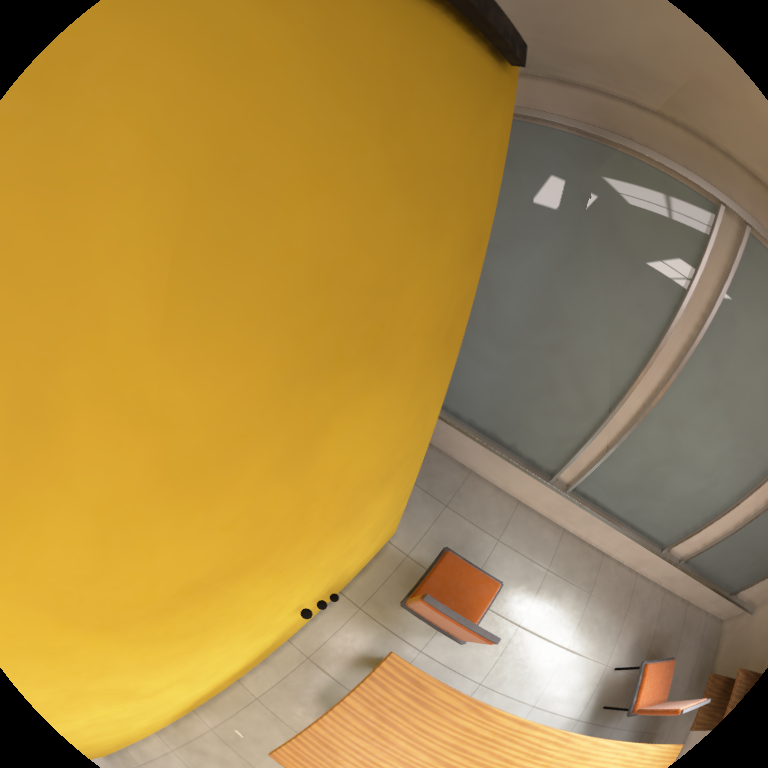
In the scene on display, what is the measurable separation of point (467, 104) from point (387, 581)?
2.603 metres

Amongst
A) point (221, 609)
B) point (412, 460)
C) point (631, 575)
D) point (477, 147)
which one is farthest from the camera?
point (631, 575)

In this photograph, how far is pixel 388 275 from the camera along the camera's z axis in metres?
0.399

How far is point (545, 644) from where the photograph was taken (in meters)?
1.430

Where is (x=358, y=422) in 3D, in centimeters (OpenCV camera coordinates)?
(-5.1, 7.6, 56.6)

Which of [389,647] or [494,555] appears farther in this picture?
[494,555]

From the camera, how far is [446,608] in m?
1.067

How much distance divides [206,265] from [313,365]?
201 mm

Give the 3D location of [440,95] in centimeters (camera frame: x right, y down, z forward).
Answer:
(7.8, -40.0, 24.9)

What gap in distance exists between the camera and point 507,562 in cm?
203.8

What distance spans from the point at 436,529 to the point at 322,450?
7.192 feet

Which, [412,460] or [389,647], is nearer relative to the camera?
[412,460]

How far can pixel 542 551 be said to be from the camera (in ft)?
6.854

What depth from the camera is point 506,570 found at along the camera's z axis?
6.509 feet

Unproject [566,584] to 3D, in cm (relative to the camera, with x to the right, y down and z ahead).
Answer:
(168.5, 185.1, 181.9)

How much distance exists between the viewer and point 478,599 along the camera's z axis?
1.470m

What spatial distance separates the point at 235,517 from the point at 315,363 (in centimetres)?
27.9

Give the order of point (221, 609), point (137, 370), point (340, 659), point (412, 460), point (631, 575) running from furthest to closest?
point (631, 575)
point (340, 659)
point (412, 460)
point (221, 609)
point (137, 370)

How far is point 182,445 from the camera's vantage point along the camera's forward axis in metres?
0.249

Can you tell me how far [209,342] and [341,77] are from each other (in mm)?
287

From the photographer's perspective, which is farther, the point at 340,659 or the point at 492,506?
the point at 492,506

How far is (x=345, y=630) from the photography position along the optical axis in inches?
62.87

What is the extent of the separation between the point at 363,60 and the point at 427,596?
1671mm
